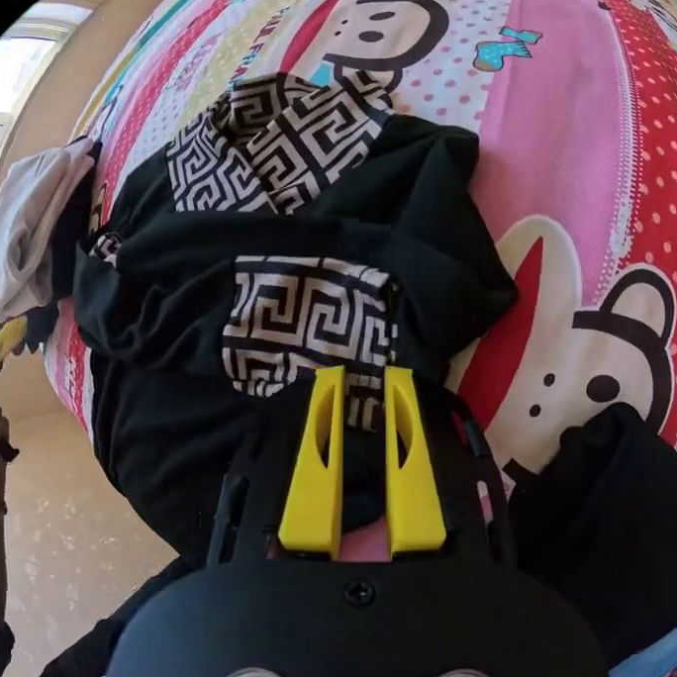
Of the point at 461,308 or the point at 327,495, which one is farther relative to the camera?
the point at 461,308

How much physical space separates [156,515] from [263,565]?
32.6 cm

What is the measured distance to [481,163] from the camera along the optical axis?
0.434 ft

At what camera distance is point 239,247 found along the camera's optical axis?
0.579ft

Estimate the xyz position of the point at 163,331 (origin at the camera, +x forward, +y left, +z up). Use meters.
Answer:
(0.188, 0.132, 0.009)

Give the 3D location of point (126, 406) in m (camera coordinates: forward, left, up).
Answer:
(0.250, 0.236, -0.066)

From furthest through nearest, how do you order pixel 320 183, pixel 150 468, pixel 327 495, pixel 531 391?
1. pixel 150 468
2. pixel 320 183
3. pixel 531 391
4. pixel 327 495

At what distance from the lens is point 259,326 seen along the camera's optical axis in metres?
0.165

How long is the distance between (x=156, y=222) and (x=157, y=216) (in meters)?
0.037

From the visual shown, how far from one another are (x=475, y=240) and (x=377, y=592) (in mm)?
146

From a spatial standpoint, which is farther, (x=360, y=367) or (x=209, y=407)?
(x=209, y=407)

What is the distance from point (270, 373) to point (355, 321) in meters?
0.063

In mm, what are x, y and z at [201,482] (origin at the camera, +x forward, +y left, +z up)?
(217, 131, -129)

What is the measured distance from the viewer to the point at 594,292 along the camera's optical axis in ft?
0.355

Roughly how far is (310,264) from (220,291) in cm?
6.7

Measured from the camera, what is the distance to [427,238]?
0.135 meters

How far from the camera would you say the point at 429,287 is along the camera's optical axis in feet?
0.427

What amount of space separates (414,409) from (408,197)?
123 millimetres

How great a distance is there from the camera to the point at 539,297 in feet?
0.402

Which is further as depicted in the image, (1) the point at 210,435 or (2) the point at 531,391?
(1) the point at 210,435

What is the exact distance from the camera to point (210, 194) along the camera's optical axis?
193 mm

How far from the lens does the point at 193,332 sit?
0.182 m

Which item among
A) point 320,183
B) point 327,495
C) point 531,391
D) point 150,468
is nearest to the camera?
point 327,495
